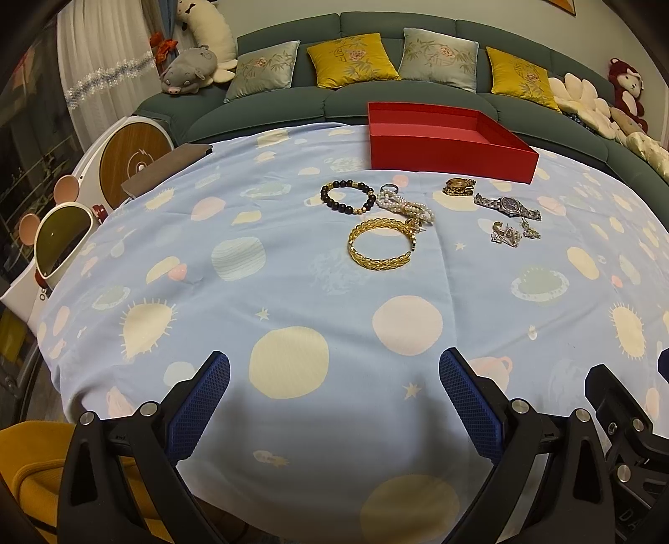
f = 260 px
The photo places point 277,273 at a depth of 20.6 cm.
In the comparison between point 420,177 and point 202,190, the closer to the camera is point 420,177.
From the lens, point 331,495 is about 9.9 cm away.
